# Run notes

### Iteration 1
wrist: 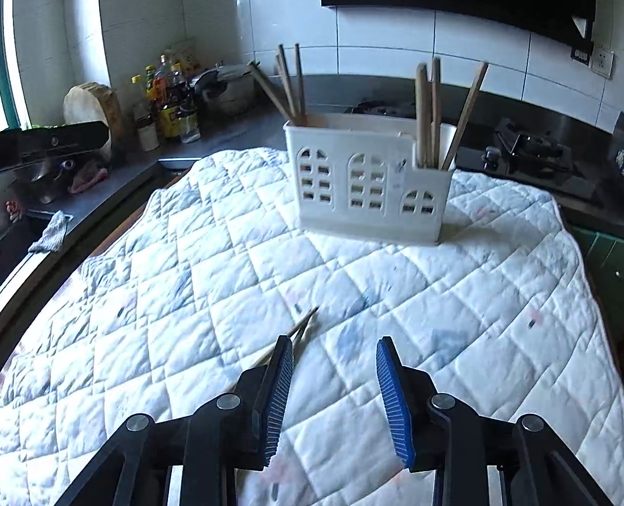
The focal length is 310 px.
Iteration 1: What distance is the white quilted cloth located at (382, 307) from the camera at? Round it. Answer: 30 cm.

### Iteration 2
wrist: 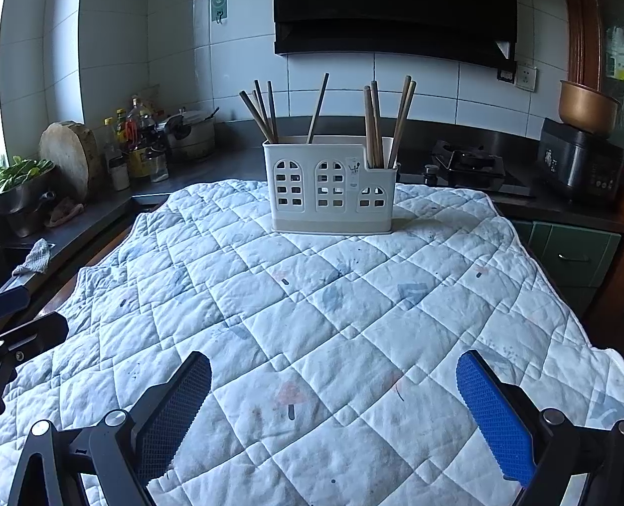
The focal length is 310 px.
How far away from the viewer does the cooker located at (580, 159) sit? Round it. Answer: 61 cm.
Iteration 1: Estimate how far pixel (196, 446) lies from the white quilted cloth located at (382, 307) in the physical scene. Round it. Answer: 27 cm.
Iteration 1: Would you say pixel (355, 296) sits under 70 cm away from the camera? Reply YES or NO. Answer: YES.
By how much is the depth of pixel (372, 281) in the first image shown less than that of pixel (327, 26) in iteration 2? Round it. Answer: 55 cm.
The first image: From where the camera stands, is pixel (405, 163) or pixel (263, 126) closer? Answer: Pixel (405, 163).
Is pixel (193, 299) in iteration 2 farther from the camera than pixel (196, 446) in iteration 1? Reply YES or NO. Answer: YES.
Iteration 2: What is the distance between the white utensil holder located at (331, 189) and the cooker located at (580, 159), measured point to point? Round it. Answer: 78 cm.
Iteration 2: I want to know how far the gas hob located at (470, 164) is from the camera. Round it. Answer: 83 cm.
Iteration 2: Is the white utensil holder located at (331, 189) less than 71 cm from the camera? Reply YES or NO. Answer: YES.
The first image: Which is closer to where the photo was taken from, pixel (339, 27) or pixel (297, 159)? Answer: Pixel (297, 159).
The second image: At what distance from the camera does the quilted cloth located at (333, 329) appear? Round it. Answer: 30 cm.
